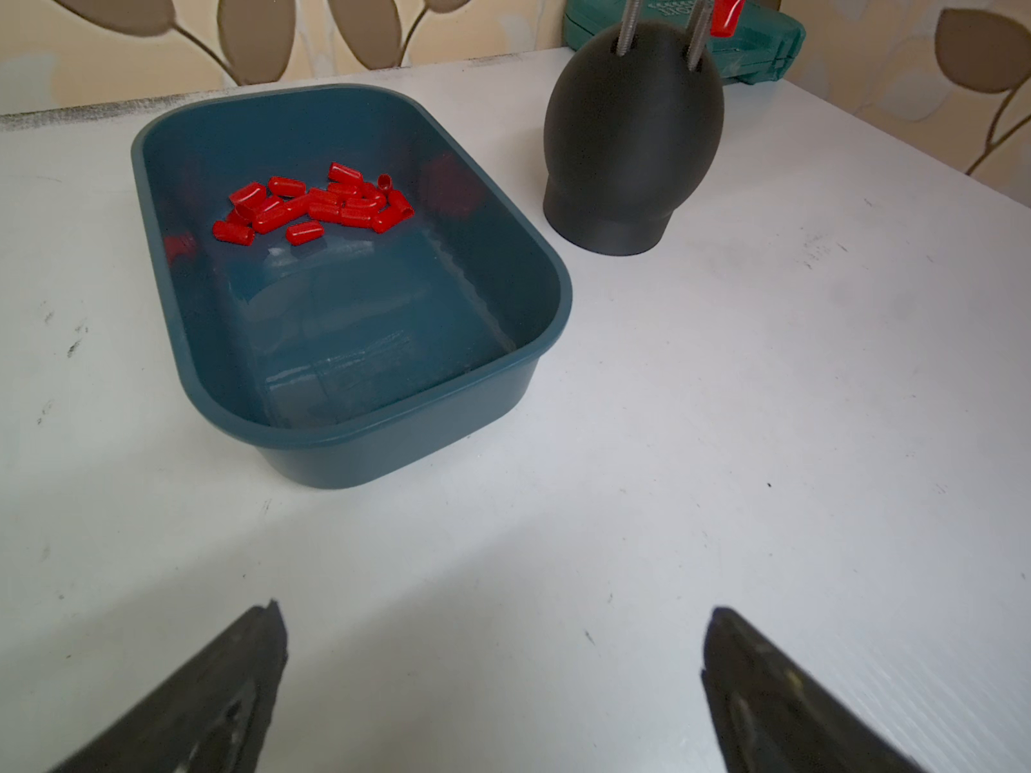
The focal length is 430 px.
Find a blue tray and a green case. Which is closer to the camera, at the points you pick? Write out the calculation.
Blue tray: at (359, 344), depth ≈ 24.9 cm
Green case: at (754, 57), depth ≈ 51.2 cm
Depths: 24.9 < 51.2
Answer: blue tray
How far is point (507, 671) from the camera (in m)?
0.17
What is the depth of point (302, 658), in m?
0.16
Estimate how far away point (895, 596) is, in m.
0.20
